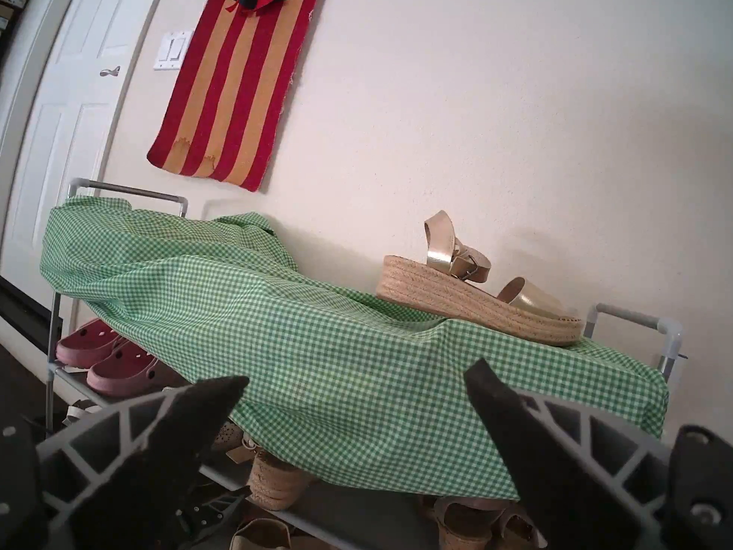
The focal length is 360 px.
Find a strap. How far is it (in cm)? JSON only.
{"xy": [446, 255], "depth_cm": 40.7}
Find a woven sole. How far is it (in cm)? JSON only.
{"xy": [410, 283], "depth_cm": 42.6}
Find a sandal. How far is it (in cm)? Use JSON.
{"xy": [260, 544], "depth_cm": 48.9}
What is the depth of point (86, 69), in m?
1.172
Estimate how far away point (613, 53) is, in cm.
55.5
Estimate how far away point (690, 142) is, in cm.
51.4
